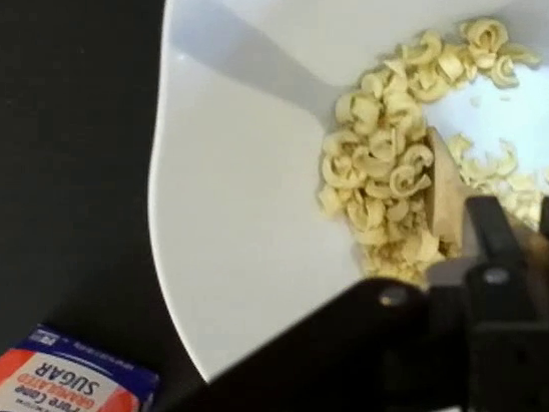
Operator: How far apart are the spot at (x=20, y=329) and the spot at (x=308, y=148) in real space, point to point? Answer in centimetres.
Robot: About 30.1 centimetres apart.
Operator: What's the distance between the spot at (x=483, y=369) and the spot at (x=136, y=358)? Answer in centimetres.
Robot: Around 49.5 centimetres.
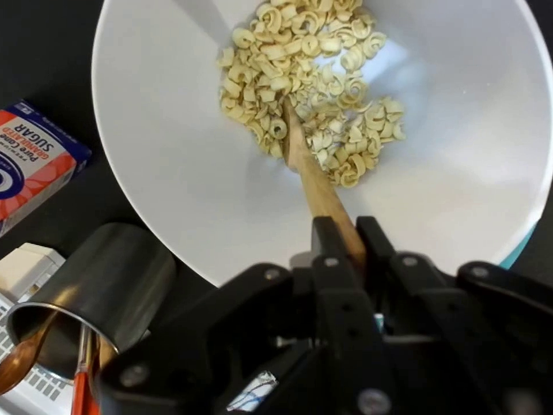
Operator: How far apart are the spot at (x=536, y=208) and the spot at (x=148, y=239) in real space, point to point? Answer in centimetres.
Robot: About 45.5 centimetres apart.
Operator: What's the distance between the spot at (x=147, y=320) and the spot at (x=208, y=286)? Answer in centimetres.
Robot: Around 9.4 centimetres.
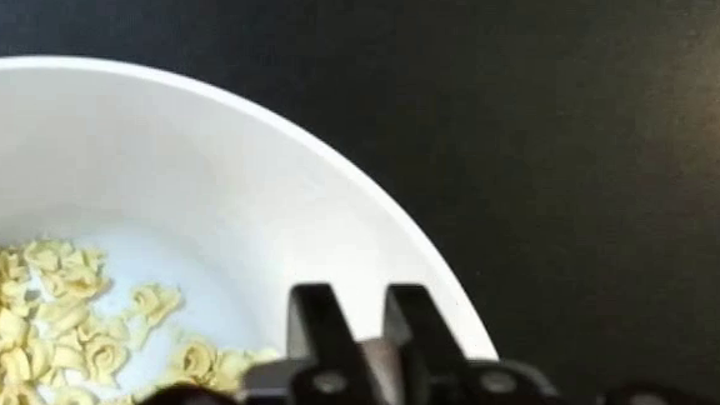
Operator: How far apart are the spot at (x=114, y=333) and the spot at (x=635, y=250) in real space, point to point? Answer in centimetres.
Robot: About 27.4 centimetres apart.
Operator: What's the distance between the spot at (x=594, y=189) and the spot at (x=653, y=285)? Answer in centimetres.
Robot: Around 6.1 centimetres.
